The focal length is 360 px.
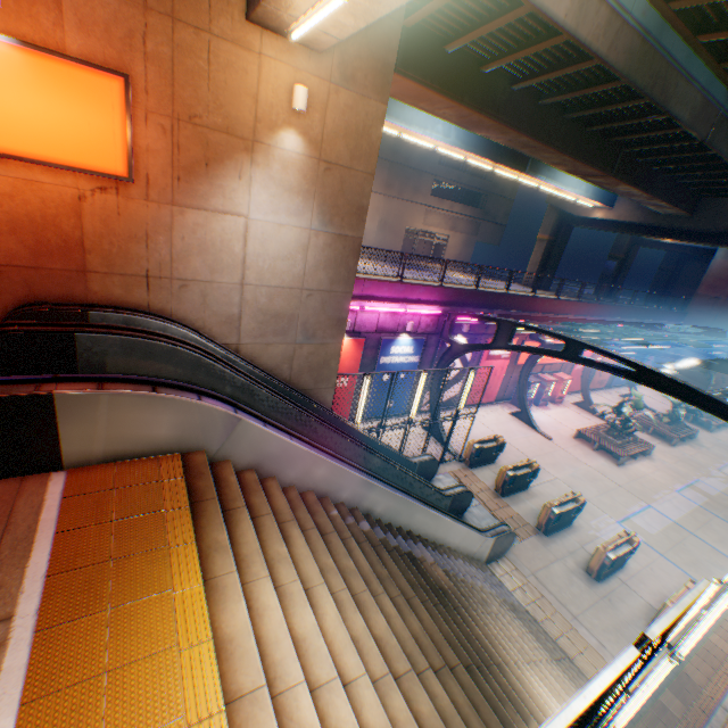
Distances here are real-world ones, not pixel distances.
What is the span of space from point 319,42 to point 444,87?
302 inches

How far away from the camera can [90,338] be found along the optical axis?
550 centimetres

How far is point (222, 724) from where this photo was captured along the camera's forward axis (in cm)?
249

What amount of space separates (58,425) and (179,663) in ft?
9.28

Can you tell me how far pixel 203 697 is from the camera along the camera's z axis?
261 centimetres

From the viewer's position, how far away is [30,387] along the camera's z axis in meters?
3.94

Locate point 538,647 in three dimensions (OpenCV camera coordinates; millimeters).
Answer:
(3931, 6390, 8195)

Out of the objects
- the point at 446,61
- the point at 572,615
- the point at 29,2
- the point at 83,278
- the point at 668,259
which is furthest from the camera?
the point at 668,259

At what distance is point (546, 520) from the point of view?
1339cm

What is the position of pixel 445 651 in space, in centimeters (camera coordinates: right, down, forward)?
(113, 400, 507)

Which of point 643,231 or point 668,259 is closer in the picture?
point 643,231

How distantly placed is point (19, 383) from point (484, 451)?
52.7ft

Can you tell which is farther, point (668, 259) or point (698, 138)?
point (668, 259)

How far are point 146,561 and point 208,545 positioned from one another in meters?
0.55

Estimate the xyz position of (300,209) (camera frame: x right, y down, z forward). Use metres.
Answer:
(-1.49, -3.65, 8.61)

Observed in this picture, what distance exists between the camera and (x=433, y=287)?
17.2 meters

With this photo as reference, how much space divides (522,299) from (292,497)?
752 inches

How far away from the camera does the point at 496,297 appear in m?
19.7

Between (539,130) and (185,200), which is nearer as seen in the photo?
(185,200)

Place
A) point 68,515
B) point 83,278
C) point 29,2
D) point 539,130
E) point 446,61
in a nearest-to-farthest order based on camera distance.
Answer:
point 68,515
point 29,2
point 83,278
point 446,61
point 539,130

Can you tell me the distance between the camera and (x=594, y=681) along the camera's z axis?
221 cm

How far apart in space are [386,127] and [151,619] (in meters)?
21.2

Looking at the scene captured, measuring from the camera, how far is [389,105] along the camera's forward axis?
17297 millimetres
